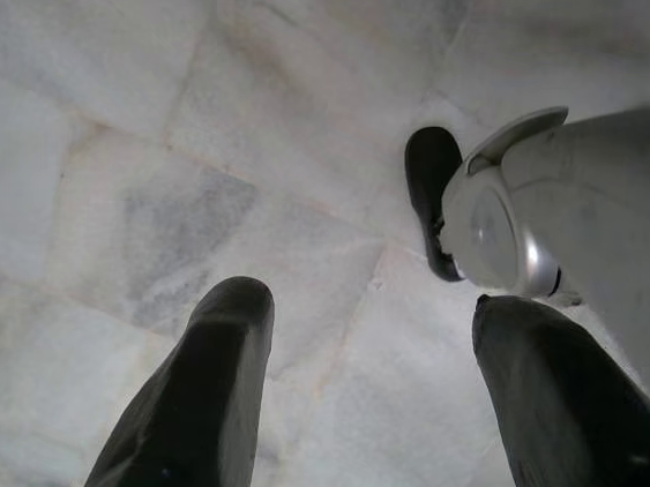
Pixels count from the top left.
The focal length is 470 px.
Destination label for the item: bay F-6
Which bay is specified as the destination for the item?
Bay F-6
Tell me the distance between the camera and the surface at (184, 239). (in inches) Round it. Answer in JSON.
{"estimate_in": 25}
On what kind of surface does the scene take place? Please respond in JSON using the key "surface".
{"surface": "tiled floor"}
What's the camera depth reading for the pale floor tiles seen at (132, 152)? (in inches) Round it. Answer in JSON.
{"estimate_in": 24}
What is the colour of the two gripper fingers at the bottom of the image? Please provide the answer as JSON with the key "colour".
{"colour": "black"}
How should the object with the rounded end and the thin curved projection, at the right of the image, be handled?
Grip its body, avoiding the projection.
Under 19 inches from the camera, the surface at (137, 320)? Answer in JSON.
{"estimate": false}
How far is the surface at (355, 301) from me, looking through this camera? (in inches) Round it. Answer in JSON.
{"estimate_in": 25}
